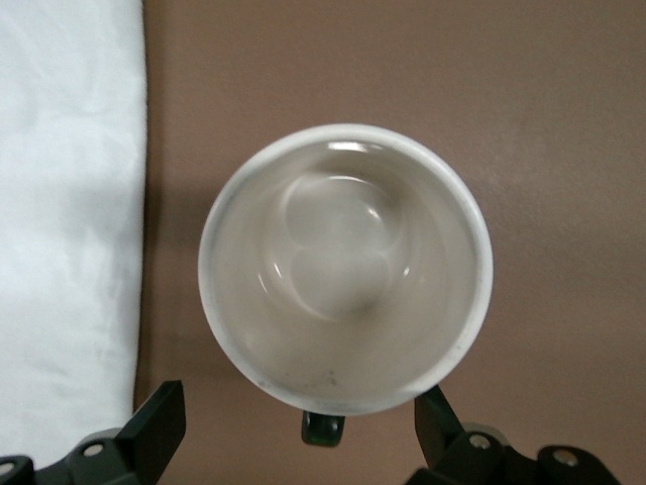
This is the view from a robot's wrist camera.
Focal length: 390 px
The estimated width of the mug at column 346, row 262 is 0.114 meters.
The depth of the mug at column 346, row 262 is 0.198 meters.
